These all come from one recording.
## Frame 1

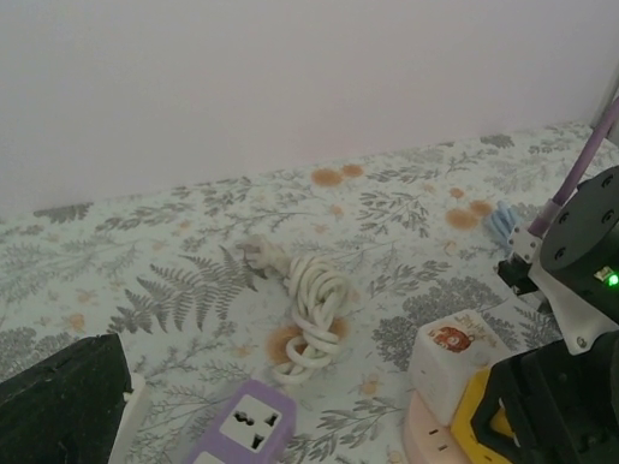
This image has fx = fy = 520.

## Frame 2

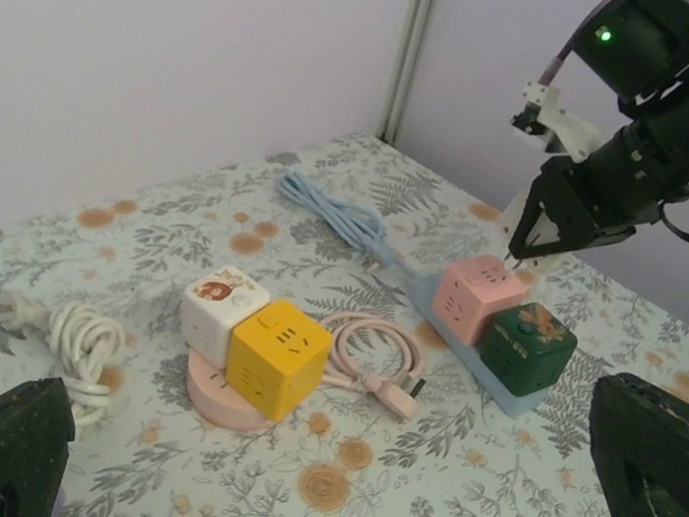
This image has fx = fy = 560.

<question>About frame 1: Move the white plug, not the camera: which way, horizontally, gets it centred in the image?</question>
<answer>Left</answer>
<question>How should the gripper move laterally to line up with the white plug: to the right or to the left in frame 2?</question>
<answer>Left</answer>
